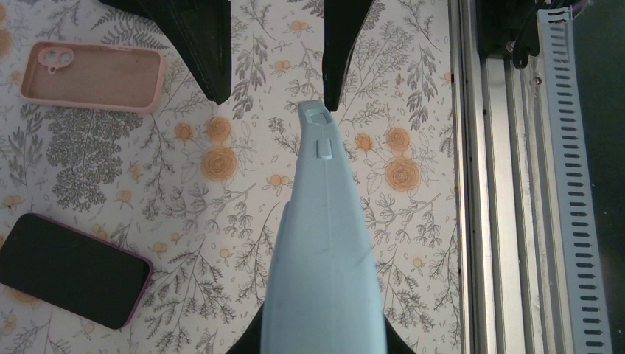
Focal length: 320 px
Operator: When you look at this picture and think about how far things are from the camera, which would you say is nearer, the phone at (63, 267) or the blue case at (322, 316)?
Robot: The blue case.
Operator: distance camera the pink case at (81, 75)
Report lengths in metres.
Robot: 0.363 m.
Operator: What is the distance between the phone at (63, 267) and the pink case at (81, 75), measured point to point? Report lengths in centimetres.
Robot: 21.3 cm.
